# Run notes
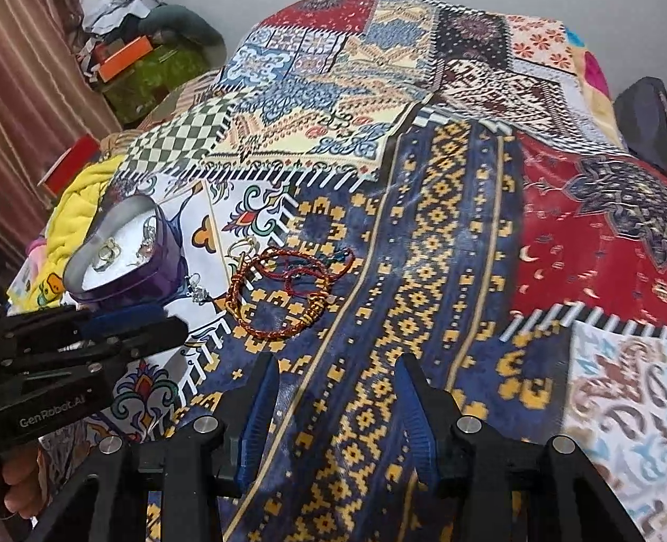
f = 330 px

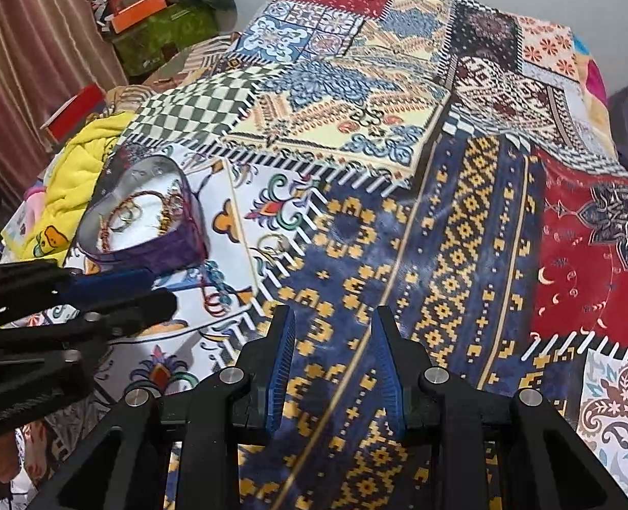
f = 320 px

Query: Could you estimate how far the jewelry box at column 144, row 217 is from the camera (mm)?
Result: 207 millimetres
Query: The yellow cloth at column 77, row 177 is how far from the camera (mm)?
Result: 417 millimetres
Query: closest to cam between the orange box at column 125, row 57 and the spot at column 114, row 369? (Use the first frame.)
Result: the spot at column 114, row 369
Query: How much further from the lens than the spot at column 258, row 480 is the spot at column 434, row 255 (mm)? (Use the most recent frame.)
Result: 64 millimetres
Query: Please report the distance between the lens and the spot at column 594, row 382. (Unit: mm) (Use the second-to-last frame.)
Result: 82 millimetres
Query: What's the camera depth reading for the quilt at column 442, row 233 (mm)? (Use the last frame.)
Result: 185 millimetres
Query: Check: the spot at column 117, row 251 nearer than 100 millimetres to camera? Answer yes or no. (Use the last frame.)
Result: no
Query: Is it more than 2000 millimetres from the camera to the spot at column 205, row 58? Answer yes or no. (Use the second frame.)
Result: no
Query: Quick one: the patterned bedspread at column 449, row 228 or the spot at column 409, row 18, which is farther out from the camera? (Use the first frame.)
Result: the spot at column 409, row 18
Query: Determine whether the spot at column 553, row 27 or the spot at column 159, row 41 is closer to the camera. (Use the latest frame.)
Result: the spot at column 553, row 27
